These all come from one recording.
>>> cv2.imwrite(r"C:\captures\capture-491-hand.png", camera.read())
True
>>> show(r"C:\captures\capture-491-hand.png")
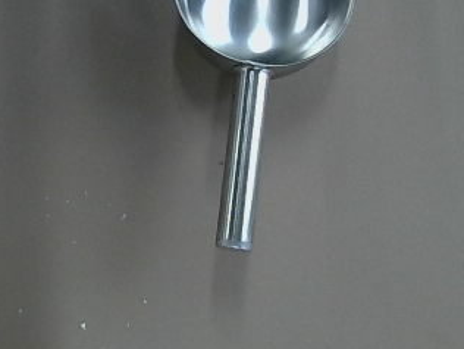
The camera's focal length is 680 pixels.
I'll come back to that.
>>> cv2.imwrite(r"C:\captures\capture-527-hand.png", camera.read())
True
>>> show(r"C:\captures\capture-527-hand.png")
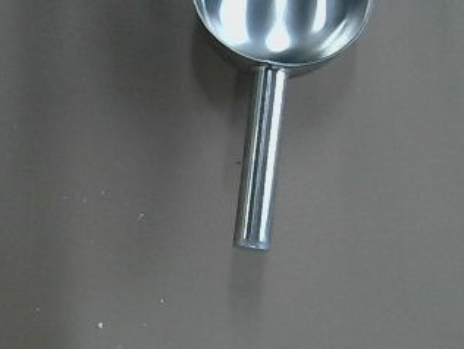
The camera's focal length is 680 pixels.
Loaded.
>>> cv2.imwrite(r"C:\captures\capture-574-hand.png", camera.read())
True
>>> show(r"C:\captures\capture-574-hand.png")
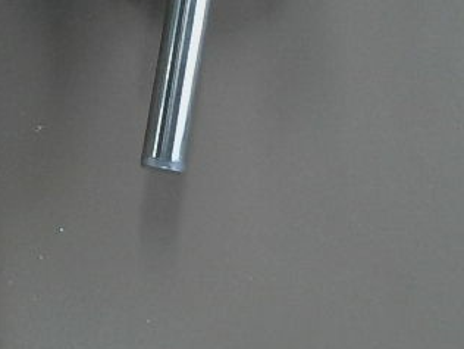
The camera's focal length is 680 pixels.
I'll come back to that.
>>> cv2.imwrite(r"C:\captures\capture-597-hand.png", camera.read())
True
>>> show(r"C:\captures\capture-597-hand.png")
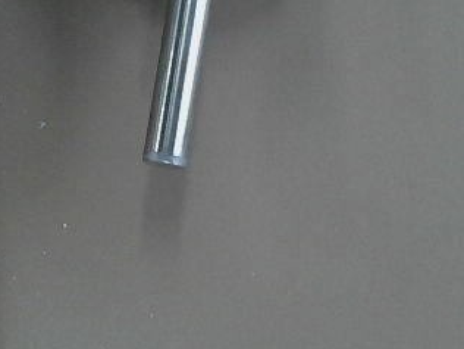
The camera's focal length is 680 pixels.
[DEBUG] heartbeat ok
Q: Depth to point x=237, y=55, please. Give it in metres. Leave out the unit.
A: 0.335
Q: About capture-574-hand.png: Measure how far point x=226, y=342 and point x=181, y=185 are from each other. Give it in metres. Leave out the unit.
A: 0.080
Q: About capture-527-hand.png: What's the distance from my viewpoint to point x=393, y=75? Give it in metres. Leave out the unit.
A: 0.408
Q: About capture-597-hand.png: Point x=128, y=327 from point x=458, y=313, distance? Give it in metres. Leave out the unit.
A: 0.168
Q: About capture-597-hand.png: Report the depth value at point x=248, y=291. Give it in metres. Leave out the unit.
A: 0.339
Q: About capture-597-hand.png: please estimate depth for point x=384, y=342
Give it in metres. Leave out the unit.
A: 0.353
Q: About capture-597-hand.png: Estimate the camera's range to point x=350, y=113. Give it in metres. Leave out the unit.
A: 0.346
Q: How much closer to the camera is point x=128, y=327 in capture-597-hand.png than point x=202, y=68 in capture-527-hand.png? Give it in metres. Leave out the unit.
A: 0.066
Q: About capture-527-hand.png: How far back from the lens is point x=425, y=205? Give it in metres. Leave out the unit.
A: 0.405
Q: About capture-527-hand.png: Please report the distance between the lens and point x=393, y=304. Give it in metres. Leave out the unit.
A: 0.399
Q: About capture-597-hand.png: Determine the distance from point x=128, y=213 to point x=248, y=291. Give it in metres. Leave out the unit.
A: 0.071
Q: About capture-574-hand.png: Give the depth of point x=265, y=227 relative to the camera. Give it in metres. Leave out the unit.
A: 0.337
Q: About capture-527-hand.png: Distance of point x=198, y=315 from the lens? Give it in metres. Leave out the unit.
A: 0.385
